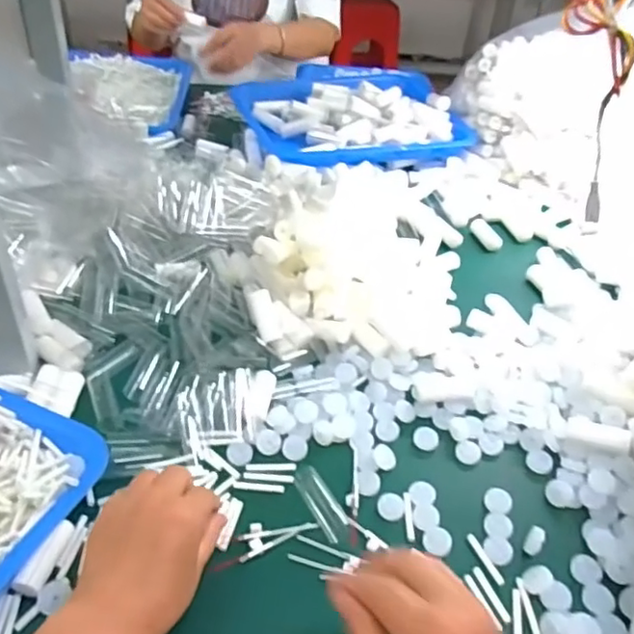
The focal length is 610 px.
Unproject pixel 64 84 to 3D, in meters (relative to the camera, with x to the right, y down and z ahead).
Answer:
(-0.288, -0.265, 0.695)

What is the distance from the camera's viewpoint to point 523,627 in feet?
1.366

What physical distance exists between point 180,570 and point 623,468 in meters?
0.363

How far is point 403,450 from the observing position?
526 mm

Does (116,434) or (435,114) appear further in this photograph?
(435,114)

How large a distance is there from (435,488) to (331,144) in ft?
1.770

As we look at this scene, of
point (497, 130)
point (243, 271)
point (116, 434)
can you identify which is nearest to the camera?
point (116, 434)

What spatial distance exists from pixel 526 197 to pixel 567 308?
10.14 inches

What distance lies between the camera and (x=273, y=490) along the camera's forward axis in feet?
1.599

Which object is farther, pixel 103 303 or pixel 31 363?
pixel 103 303

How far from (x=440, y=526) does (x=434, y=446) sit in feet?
0.251

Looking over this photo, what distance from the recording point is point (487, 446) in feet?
1.757

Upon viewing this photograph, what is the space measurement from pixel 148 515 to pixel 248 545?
0.318ft

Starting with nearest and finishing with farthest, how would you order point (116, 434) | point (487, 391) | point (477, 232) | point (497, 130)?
point (116, 434) → point (487, 391) → point (477, 232) → point (497, 130)

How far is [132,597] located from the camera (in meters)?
0.346

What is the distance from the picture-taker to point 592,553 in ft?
1.516

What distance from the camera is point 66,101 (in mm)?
676

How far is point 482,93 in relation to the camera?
914 millimetres

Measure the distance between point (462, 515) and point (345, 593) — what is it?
0.175 m

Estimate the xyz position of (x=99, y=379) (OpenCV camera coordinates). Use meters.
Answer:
(-0.196, 0.056, 0.550)

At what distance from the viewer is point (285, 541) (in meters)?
0.452

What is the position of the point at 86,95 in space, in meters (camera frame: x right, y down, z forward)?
(-0.317, -0.304, 0.838)

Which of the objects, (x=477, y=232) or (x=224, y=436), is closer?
(x=224, y=436)
